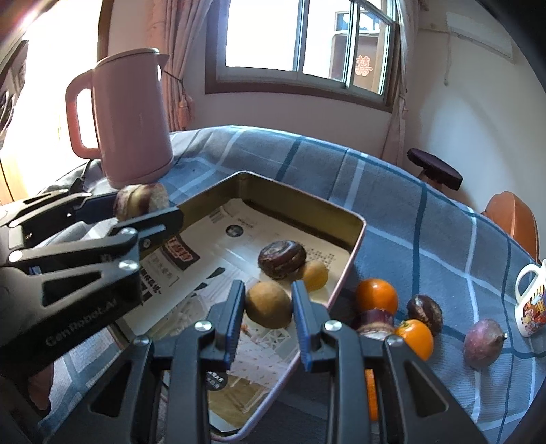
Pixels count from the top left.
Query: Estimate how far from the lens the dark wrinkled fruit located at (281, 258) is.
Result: 16.0 cm
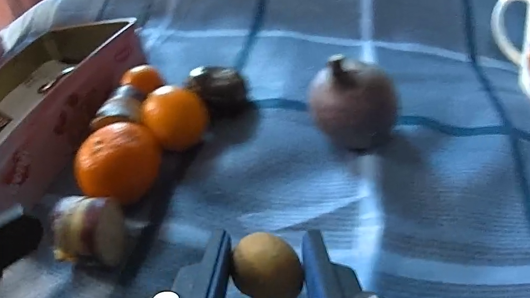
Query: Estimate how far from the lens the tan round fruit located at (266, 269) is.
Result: 10.5 cm
